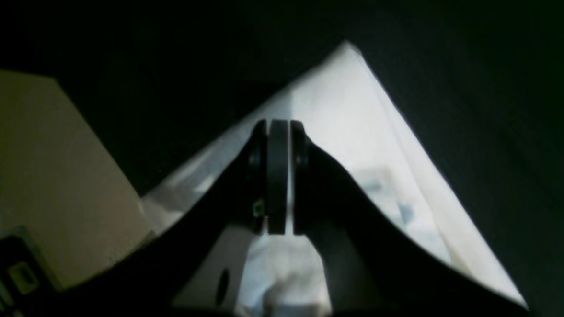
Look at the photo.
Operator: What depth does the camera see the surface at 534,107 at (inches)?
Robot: Maybe 5.8 in.
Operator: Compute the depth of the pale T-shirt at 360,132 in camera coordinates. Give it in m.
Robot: About 0.172 m from the camera.
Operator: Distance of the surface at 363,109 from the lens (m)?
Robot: 0.169 m from the camera.
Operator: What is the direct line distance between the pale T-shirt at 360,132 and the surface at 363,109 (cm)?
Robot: About 1.5 cm, straight-line.
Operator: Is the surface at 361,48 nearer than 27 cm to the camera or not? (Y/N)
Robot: Y.
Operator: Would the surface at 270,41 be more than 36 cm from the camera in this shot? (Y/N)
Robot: N.
